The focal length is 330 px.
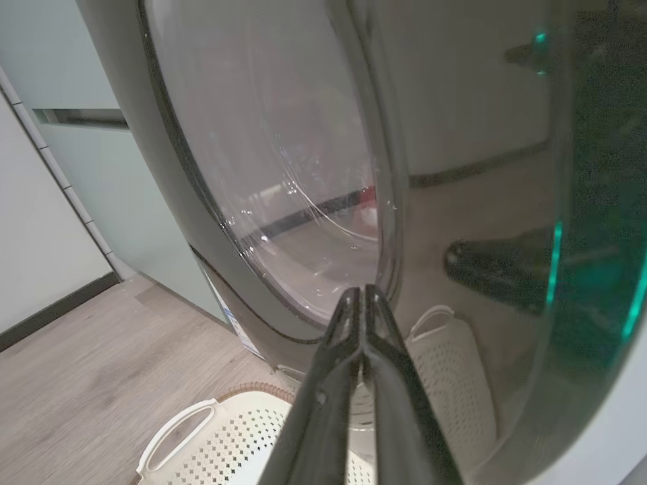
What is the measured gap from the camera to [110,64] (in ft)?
1.06

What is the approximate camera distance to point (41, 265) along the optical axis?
3.058ft

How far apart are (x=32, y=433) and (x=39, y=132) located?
2.182ft

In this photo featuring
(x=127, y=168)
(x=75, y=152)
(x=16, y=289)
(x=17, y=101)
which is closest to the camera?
(x=127, y=168)

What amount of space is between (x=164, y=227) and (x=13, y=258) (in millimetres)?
587

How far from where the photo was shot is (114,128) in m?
0.50

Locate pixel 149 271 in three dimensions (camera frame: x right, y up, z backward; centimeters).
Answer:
(-41.8, -7.1, -84.2)

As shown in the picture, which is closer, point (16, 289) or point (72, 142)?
point (72, 142)

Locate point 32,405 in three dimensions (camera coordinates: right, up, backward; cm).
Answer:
(-61.8, -34.8, -73.4)

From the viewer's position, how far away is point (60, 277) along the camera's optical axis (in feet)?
3.20

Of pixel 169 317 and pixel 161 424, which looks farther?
pixel 169 317

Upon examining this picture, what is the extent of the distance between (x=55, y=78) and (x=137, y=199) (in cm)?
22.2

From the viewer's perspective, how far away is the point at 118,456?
1.984 ft

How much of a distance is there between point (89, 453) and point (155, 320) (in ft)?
1.09

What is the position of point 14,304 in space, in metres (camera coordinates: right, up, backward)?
(-0.792, -0.158, -0.896)

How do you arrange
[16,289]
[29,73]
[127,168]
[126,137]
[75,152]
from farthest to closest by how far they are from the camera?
[16,289] → [75,152] → [29,73] → [127,168] → [126,137]

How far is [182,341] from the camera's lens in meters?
0.82

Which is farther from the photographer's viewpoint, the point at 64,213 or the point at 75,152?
the point at 64,213

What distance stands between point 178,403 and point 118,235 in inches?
17.16

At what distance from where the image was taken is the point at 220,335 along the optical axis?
2.667ft

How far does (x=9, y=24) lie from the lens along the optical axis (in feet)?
1.88

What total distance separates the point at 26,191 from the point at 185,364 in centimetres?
58.7

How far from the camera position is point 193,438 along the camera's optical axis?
1.476 ft
